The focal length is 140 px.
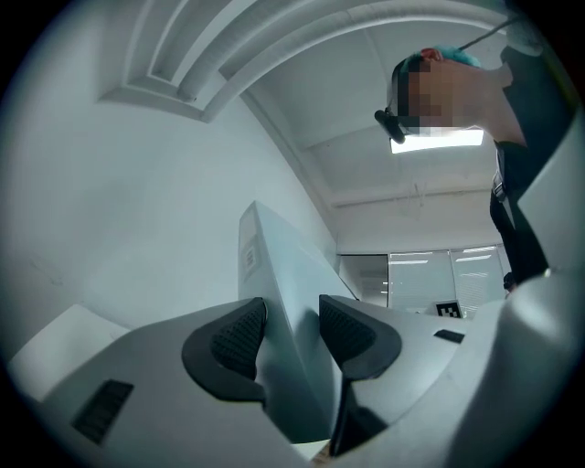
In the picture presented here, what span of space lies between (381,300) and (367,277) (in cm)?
125.8

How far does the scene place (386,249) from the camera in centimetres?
196.2

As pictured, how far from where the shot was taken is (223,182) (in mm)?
745

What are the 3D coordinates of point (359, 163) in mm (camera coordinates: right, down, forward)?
(1031, -1050, 1859)

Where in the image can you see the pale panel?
(283, 274)

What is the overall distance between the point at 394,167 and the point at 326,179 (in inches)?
44.14

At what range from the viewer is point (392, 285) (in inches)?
67.93

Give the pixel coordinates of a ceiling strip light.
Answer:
(439,138)

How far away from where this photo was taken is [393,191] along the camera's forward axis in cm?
206.0

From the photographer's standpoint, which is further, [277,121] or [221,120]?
[277,121]

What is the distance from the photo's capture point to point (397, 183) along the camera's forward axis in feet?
6.273

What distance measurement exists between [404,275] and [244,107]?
9.100ft

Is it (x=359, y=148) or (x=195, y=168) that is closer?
(x=195, y=168)

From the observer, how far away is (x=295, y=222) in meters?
1.365

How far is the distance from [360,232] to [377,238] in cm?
31.9

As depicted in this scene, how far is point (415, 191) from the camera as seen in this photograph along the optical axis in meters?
1.863

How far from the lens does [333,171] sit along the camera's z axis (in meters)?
2.128

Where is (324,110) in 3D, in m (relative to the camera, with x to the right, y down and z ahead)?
(0.386, -1.431, 1.287)

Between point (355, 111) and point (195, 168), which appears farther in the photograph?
point (355, 111)
